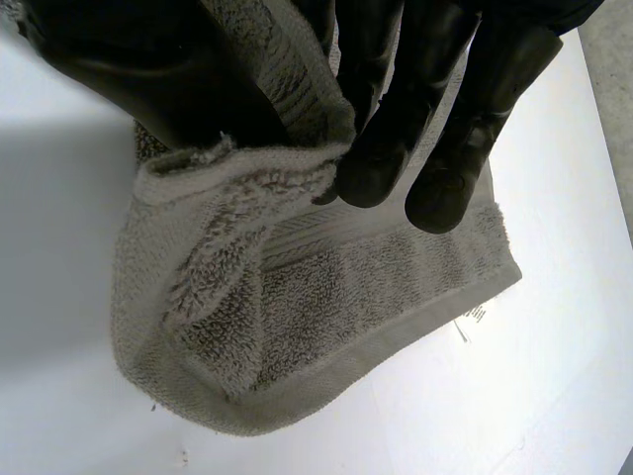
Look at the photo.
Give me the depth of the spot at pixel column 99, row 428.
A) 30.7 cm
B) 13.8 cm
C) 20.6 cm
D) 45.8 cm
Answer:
B) 13.8 cm
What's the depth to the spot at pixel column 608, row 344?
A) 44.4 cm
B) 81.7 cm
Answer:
A) 44.4 cm
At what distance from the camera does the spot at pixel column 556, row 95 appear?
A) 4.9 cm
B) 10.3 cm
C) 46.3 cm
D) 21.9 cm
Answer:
C) 46.3 cm
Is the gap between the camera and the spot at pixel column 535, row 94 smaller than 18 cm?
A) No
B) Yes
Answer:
A) No
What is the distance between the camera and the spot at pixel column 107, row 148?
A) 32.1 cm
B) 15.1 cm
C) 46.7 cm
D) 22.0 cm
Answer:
B) 15.1 cm
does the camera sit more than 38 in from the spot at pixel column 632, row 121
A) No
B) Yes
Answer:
A) No
